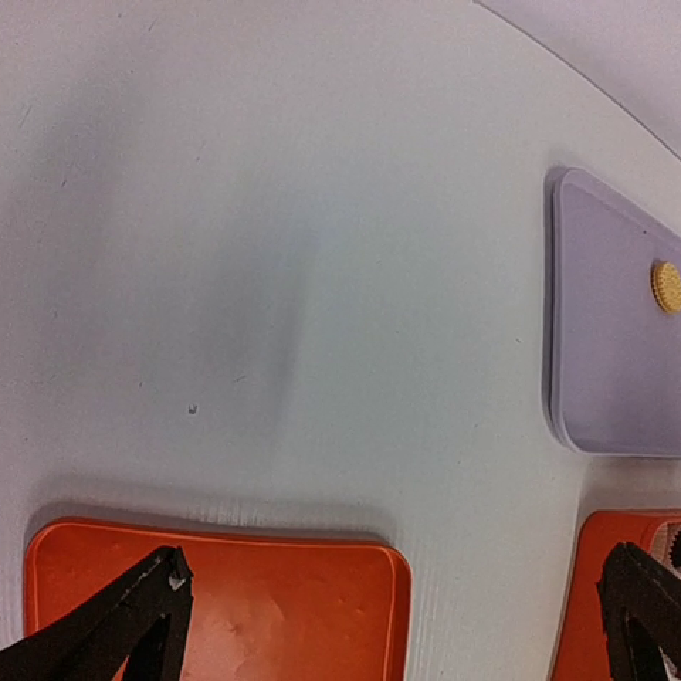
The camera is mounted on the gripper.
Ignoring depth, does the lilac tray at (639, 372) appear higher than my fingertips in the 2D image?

Yes.

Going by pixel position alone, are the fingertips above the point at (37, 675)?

Yes.

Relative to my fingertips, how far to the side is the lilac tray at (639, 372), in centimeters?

The lateral move that lines the hand up with the lilac tray at (639, 372) is 20.3 centimeters to the right.

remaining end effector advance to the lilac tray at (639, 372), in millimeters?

The approach-axis offset between the TCP and the lilac tray at (639, 372) is 259 millimeters.

